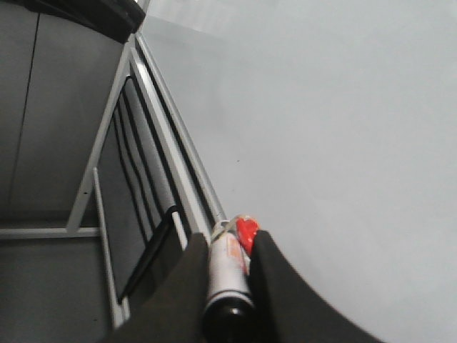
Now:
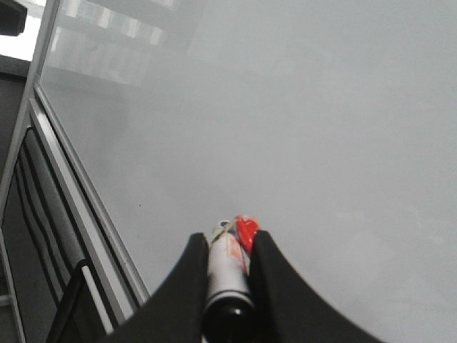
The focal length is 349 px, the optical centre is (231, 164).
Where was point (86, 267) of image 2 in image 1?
[176, 213]
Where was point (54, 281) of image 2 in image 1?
[145, 221]
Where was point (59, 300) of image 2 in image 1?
[148, 239]
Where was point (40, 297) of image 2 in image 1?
[130, 233]
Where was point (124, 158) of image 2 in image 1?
[225, 114]
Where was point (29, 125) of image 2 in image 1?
[129, 74]
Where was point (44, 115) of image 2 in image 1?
[144, 65]
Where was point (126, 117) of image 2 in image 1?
[231, 72]
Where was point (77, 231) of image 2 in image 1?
[169, 179]
